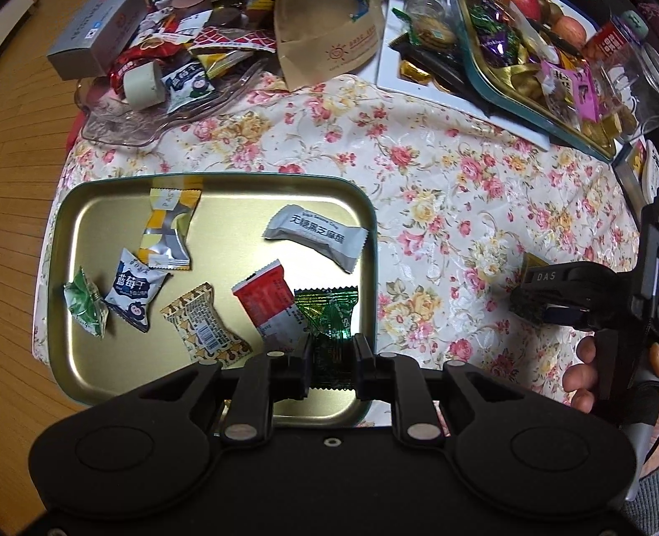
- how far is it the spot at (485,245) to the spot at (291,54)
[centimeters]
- 26.1cm
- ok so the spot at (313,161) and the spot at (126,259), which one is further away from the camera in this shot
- the spot at (313,161)
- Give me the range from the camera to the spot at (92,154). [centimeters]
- 23.7cm
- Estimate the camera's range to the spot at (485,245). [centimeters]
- 28.0cm
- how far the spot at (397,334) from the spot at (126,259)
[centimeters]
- 24.2cm
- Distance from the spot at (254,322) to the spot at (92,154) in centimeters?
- 24.7cm
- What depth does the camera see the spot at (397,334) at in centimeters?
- 26.2cm
